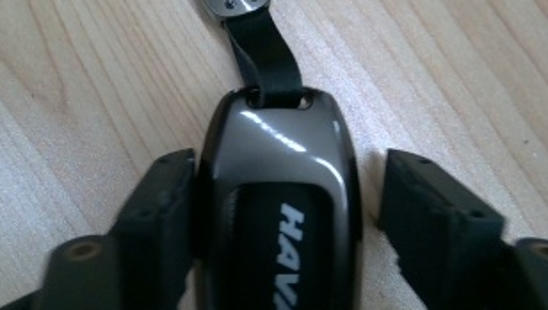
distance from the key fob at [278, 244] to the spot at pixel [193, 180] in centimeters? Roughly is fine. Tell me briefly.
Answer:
2 centimetres
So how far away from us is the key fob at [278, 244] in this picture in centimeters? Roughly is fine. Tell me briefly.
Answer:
Its depth is about 8 centimetres.
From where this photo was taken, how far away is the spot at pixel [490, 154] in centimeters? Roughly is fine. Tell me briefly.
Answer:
Estimated at 11 centimetres.
